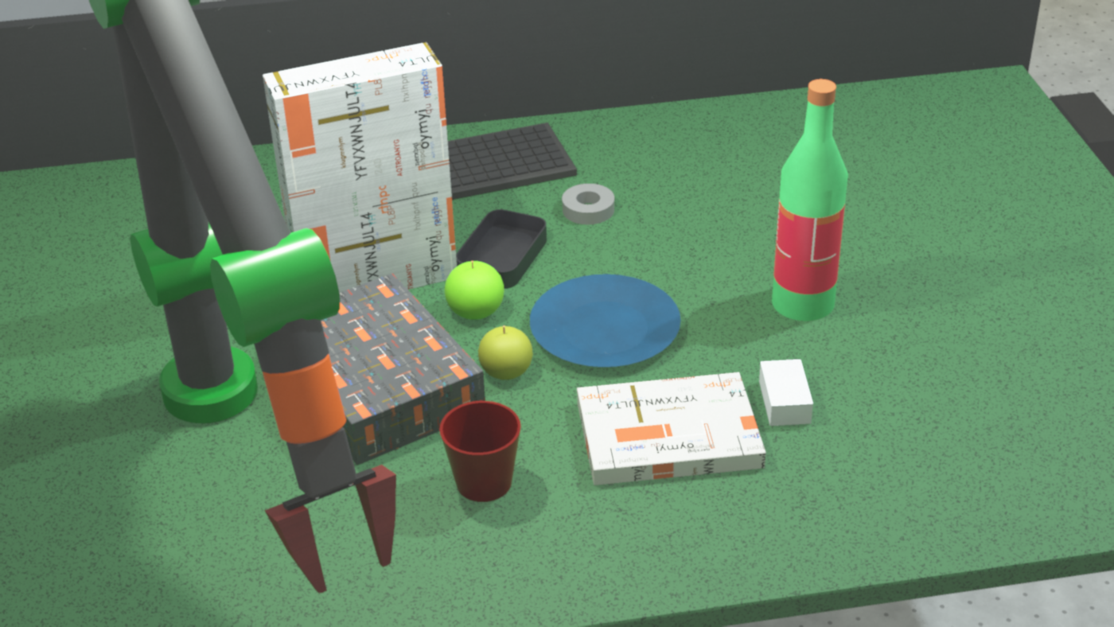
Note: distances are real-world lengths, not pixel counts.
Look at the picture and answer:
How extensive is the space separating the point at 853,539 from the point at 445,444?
1.411ft

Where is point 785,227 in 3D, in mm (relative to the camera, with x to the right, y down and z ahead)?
(267, -101, 1886)

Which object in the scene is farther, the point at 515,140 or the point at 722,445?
the point at 515,140

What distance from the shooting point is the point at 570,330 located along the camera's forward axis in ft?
6.359

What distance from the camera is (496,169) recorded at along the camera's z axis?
2.202 metres

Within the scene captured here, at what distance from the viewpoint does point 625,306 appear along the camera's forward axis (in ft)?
6.473

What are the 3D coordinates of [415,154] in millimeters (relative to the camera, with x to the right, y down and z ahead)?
(-166, -187, 1906)

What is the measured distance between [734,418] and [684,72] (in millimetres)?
732

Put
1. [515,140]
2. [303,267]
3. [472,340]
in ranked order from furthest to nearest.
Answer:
[515,140]
[472,340]
[303,267]

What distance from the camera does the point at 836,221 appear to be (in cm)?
187.2

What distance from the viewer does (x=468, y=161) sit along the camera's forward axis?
2218 millimetres

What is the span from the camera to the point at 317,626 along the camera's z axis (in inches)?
62.33

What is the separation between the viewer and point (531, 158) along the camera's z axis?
7.287 feet

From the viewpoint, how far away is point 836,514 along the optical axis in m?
1.689

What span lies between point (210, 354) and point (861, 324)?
765 mm

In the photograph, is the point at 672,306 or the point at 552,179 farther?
the point at 552,179

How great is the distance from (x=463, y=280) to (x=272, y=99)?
1.016 ft

